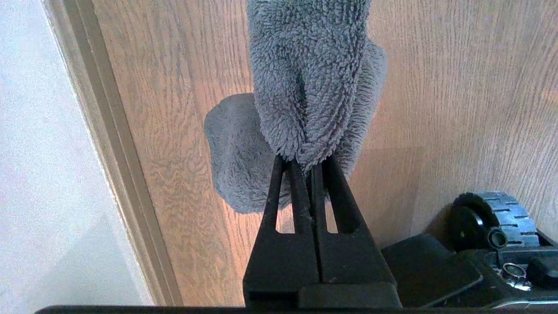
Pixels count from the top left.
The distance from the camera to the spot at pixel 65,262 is 349 millimetres.
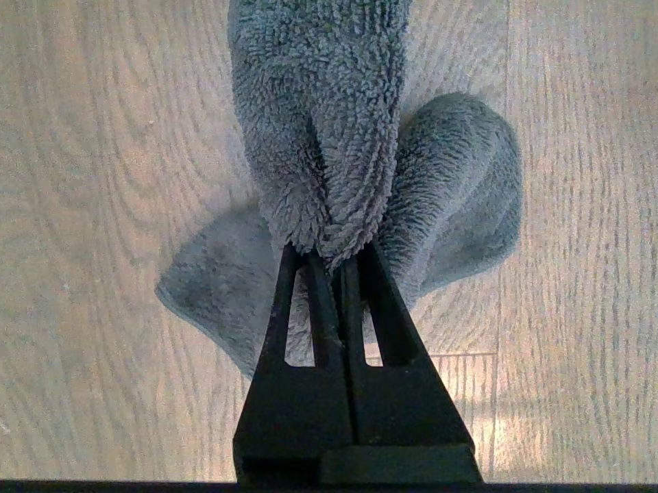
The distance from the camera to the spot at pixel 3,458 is 250 millimetres.
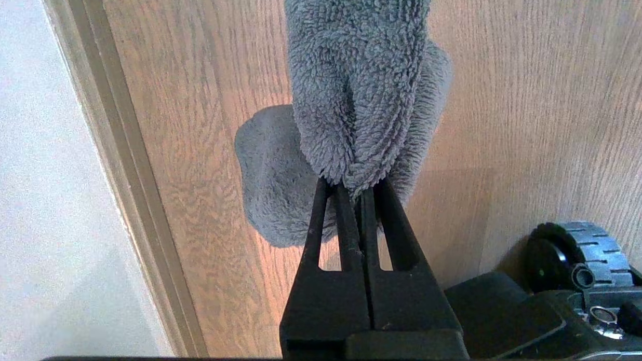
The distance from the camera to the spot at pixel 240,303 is 591 millimetres.
